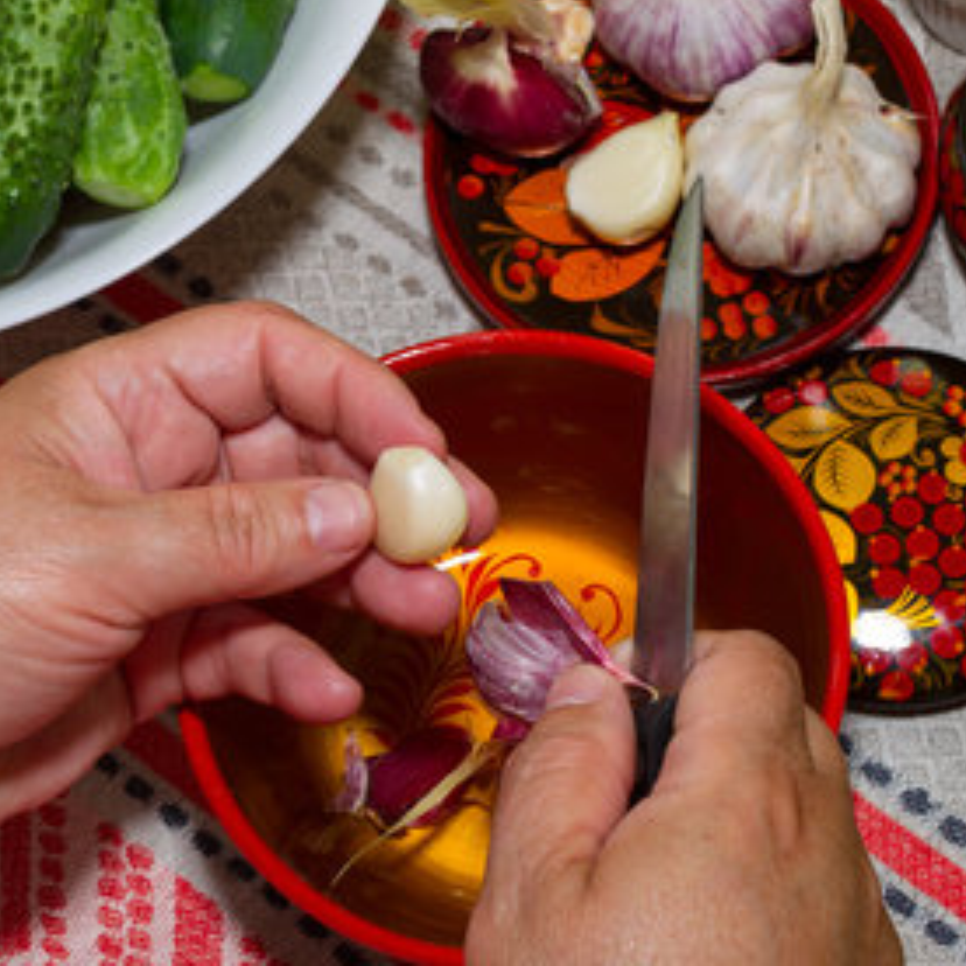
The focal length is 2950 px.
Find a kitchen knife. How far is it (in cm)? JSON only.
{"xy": [670, 502], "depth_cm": 62.1}
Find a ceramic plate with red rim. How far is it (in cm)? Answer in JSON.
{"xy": [624, 285], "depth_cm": 73.2}
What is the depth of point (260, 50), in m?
0.705
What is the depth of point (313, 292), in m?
0.766
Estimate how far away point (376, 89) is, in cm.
77.6
